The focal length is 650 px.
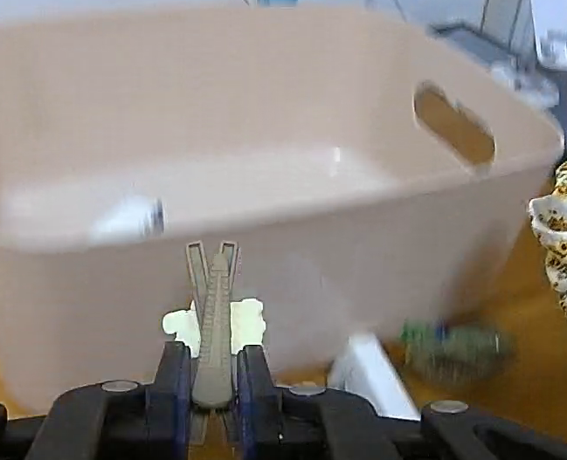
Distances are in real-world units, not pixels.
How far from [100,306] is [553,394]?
25.7 centimetres

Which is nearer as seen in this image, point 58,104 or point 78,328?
point 78,328

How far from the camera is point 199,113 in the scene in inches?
17.04

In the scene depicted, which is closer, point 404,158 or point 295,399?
point 295,399

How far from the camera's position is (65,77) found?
1.226 feet

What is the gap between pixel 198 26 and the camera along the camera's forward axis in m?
0.398

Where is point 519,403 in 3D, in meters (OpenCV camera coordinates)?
(0.131, 0.095, 0.334)

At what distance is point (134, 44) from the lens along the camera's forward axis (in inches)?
15.12

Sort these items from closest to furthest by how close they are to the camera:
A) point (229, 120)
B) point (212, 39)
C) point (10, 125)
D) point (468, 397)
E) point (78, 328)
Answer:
point (78, 328)
point (468, 397)
point (10, 125)
point (212, 39)
point (229, 120)

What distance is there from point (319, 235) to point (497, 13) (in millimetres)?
875

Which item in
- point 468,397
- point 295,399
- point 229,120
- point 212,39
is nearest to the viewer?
point 295,399

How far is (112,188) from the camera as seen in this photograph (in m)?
0.422

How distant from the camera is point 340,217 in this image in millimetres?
247

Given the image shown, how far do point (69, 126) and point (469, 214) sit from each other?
0.248 metres

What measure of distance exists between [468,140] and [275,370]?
236mm

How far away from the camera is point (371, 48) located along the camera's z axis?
1.467ft

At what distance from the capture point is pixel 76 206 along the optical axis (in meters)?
0.405

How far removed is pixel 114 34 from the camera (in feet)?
1.228

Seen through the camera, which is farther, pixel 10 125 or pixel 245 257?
pixel 10 125

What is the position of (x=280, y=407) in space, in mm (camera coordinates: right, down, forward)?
(0, 30, 108)

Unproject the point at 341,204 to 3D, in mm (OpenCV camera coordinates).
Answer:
(21, -9, 242)

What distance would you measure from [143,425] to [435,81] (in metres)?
0.364

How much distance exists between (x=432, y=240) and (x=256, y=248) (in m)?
0.093
